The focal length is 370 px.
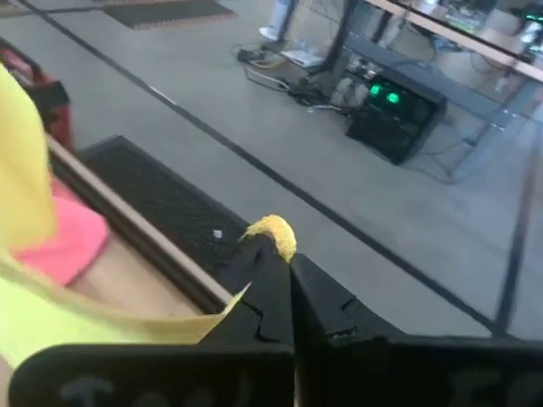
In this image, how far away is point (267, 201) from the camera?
1.918 metres

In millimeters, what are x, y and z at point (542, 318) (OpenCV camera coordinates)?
(1344, 572, 1907)

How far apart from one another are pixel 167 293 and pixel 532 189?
3283 mm

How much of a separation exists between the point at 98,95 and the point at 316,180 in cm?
142.3

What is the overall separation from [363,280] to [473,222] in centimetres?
107.7

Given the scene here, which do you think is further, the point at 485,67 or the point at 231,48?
the point at 231,48

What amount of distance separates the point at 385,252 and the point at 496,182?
1510 millimetres

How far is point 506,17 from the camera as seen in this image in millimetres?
2372

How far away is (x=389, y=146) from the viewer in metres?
2.583

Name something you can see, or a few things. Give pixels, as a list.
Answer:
- pink towel [51,244]
- yellow towel [283,233]

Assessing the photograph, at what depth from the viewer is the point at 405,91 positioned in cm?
243.0

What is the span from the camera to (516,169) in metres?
3.120

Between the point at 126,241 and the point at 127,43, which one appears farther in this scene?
the point at 127,43

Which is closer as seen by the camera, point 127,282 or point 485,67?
point 127,282

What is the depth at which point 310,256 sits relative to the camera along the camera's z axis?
5.658ft

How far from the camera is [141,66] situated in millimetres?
2594

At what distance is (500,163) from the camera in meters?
3.121

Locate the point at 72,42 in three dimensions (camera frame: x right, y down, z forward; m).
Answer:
(-1.449, -1.176, 2.569)
